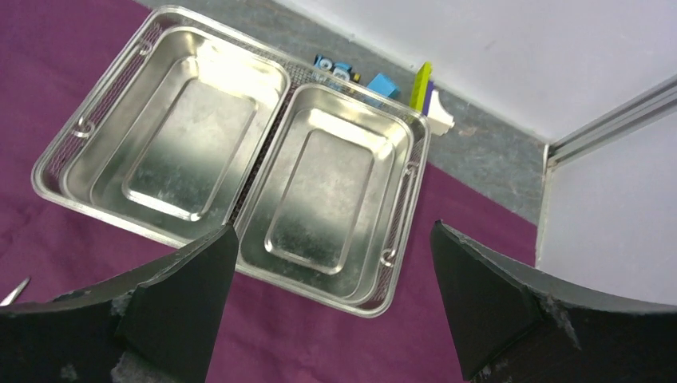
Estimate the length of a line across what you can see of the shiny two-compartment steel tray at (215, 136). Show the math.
Real span ≈ 35.1 cm
Edge pixels: (90, 94), (412, 216)
Apparent span = √((412 − 90)² + (216 − 94)²) = 344 px
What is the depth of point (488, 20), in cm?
45.1
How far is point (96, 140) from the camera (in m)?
0.36
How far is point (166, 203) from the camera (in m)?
0.38
